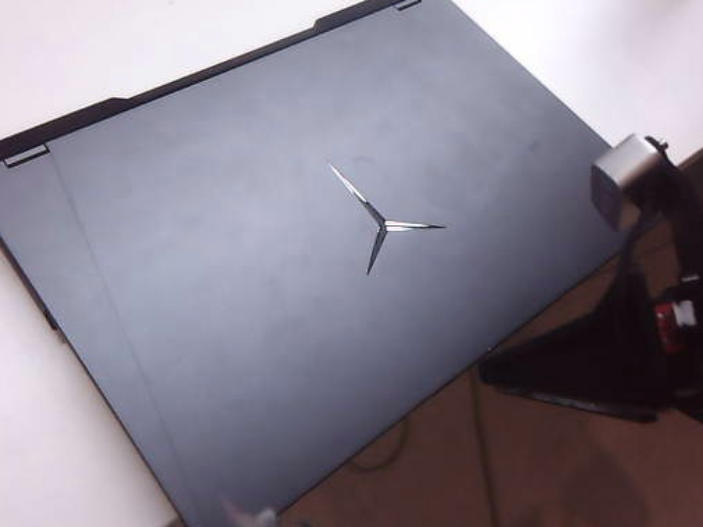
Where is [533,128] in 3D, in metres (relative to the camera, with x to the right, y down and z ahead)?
(0.127, -0.094, 0.449)

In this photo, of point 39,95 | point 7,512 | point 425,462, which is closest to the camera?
point 7,512

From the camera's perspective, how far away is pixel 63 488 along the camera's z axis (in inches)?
11.55

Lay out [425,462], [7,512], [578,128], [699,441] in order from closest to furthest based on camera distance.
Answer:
[7,512], [578,128], [425,462], [699,441]

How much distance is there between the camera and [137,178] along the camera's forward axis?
367mm

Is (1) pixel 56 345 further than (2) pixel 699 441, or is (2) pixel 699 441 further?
(2) pixel 699 441

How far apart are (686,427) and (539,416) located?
302 mm

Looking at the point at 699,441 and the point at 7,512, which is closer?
the point at 7,512

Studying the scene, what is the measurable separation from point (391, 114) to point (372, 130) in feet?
0.068

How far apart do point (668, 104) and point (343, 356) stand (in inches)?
14.35

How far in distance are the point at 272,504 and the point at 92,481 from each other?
88 millimetres

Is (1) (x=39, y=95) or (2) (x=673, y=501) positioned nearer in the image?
(1) (x=39, y=95)

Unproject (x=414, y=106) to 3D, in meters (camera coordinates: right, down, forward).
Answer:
(0.043, -0.108, 0.441)

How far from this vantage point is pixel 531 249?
15.40 inches

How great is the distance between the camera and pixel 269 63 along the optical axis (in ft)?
1.432

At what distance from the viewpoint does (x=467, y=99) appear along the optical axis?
454mm

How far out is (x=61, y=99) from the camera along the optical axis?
0.420 m

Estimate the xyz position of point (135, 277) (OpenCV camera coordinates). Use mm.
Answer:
(-115, 7, 335)

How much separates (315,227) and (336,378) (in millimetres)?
96

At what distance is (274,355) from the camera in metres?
0.327

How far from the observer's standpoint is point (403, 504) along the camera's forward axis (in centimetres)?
106.1

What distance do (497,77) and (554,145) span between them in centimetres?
7.0

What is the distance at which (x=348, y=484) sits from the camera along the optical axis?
3.488ft
